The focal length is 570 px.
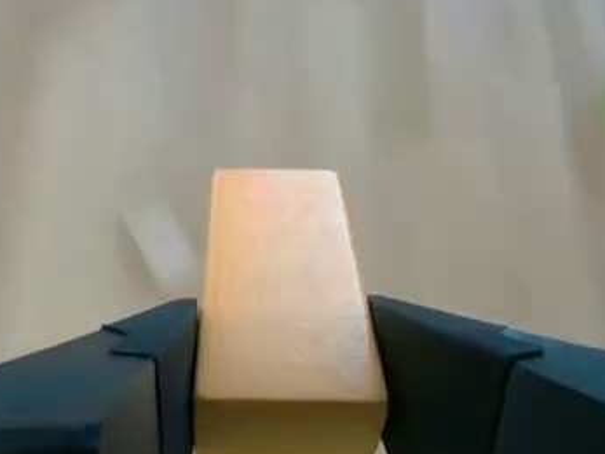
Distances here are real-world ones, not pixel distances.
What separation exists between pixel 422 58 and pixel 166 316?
0.39 m

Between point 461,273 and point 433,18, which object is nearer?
point 461,273

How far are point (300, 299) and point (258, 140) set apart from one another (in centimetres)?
29.6

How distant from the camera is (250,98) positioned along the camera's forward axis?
404 mm

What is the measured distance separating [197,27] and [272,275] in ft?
1.16

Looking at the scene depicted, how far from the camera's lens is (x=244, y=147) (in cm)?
39.0

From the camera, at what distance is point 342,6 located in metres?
0.44

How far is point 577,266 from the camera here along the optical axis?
15.53 inches

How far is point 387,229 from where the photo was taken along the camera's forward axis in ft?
1.26

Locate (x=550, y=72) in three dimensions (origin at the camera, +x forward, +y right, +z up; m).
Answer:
(0.447, 0.182, 0.115)

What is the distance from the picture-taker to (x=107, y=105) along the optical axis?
0.39 m

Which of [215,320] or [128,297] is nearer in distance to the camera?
[215,320]

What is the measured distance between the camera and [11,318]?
1.076ft

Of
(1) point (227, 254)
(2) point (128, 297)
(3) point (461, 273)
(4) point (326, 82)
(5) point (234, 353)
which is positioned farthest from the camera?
(4) point (326, 82)

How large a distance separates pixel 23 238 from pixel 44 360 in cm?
32.4

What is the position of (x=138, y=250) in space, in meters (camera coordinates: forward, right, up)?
(0.352, -0.105, -0.015)

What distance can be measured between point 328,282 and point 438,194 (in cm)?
30.0

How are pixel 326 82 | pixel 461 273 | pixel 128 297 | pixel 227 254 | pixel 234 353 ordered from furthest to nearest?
1. pixel 326 82
2. pixel 461 273
3. pixel 128 297
4. pixel 227 254
5. pixel 234 353

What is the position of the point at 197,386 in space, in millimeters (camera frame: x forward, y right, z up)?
(88, -17, -25)

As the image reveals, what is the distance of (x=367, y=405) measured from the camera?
0.297ft

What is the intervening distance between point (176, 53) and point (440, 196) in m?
0.21

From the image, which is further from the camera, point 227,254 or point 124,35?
point 124,35

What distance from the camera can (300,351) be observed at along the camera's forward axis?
9.8 cm
